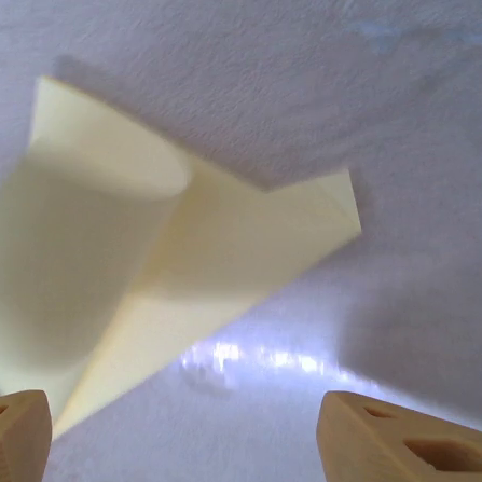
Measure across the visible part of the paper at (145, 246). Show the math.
Actual span ≈ 8.3 cm
Edges: (37, 86), (207, 337)
Span in pixels = √((207 − 37)² + (337 − 86)²) = 303 px
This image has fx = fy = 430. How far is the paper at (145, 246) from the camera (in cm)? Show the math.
Depth = focal length × actual span / span in pixels = 430 × 8.3 / 303 = 11.8 cm
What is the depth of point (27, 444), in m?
0.082
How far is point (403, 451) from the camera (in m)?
0.066
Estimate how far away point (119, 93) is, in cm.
10.5
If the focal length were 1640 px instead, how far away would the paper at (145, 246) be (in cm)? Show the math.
Depth = focal length × actual span / span in pixels = 1640 × 8.3 / 303 = 44.9 cm
